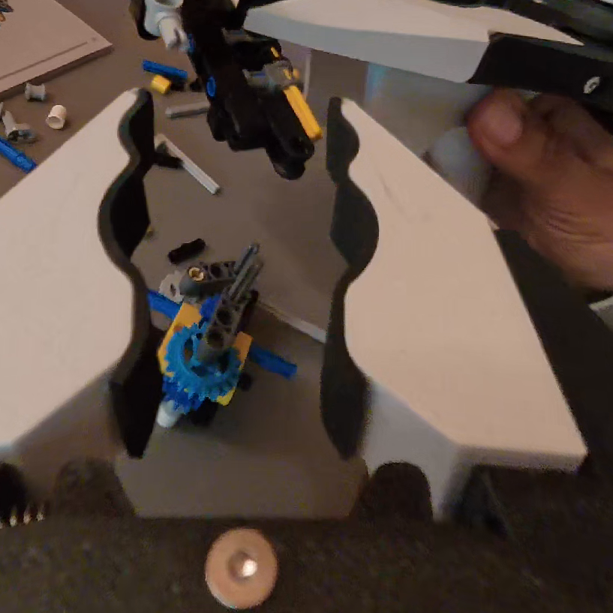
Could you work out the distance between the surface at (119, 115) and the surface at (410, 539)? 9.0cm
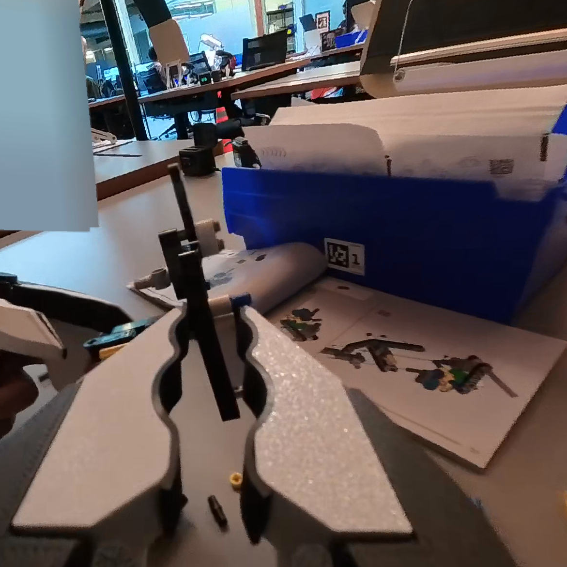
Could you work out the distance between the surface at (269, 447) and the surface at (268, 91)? 233.9cm
